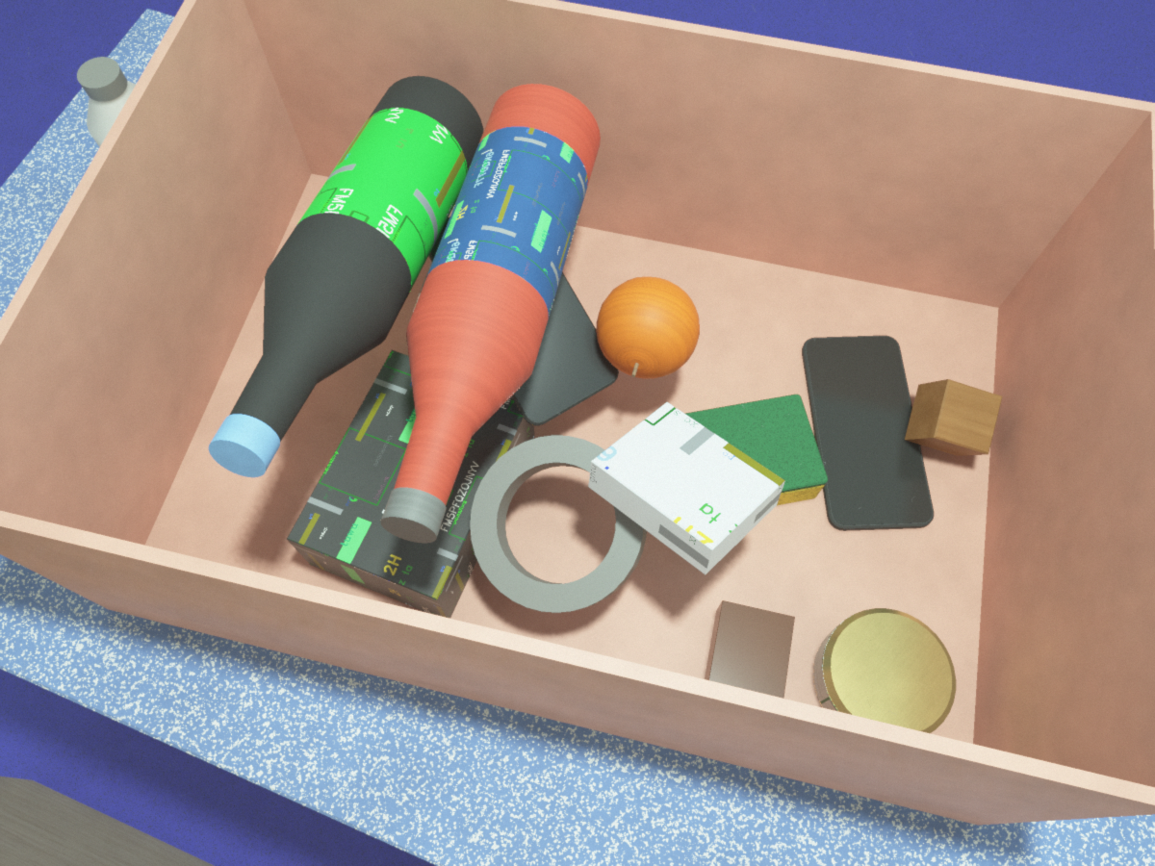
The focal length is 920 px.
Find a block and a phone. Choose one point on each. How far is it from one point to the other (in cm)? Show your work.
Block: at (954, 418), depth ≈ 64.5 cm
Phone: at (865, 434), depth ≈ 68.8 cm
Difference in the image plane ≈ 5.0 cm
Depth difference = 68.8 - 64.5 = 4.3 cm
Straight-line distance = √(difference in the image plane² + depth difference²) = √(5.0² + 4.3²) = 6.6 cm
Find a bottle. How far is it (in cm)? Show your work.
Position in the image: (352, 259)
Edges: (286, 242), (397, 315)
Span in pixels = √((397 - 286)² + (315 - 242)²) = 133 px
Physical span ≈ 7.2 cm
Distance = focal length · physical span / span in pixels = 920 · 7.2 / 133 = 49.8 cm
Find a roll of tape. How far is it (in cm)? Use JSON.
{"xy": [499, 550], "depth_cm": 57.9}
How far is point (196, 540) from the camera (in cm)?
66.2
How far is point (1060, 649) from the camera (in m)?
0.51
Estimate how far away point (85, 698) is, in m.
0.62
